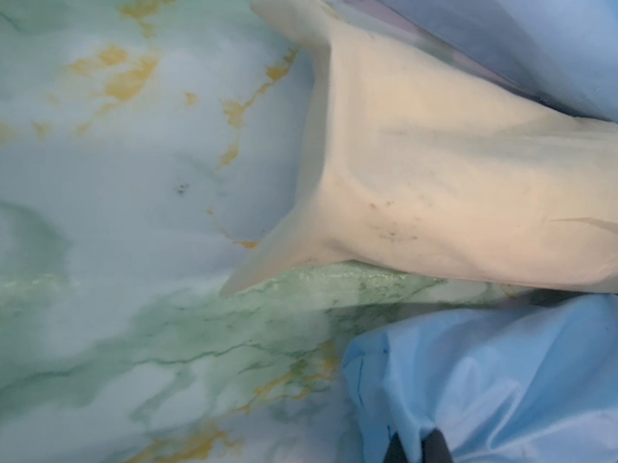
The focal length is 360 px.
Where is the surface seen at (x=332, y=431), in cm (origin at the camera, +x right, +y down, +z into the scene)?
(0.8, 6.0, 11.7)

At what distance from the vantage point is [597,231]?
10.2 cm

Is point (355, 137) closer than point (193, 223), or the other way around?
point (355, 137)

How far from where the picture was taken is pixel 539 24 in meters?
0.10

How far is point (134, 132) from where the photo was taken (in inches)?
4.21

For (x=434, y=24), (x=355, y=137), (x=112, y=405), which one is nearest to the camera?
(x=355, y=137)

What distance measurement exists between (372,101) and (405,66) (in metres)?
0.01

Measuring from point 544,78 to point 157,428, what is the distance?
0.535 ft

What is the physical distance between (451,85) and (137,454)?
0.395 feet

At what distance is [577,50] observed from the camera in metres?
0.11

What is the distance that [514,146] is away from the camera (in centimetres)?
9.6

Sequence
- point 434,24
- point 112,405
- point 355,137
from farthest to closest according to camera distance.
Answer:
point 434,24, point 112,405, point 355,137

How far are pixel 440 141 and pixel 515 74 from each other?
7.5cm

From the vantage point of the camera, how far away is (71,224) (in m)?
0.10

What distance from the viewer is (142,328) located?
0.344 ft

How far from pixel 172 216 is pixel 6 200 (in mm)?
30

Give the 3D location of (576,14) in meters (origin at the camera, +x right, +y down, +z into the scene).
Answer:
(0.085, -0.066, 0.101)

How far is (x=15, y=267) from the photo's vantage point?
0.326 feet

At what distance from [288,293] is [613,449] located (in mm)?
109

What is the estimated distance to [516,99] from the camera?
109 mm

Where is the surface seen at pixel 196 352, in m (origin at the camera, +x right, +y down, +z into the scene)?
(-0.028, 0.031, 0.108)

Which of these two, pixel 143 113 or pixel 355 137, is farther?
pixel 143 113

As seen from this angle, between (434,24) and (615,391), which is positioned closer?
(615,391)
